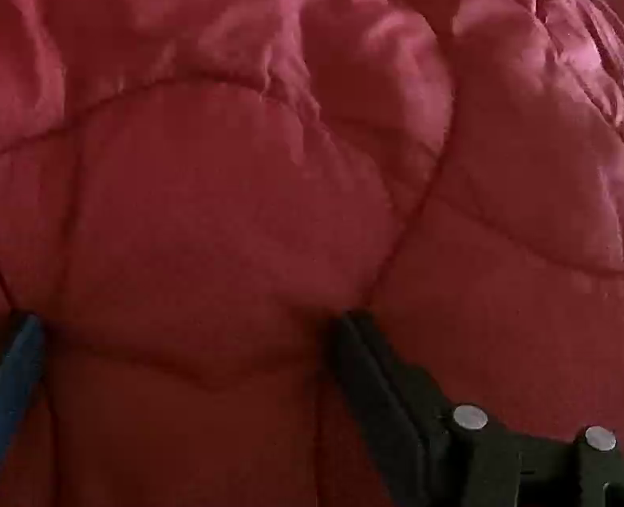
- spatial distance the padded red garment at <231, 163> to the point at <366, 476>: 81mm
- distance camera to the point at <533, 462>: 76mm
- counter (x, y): not found
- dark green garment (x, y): not in frame
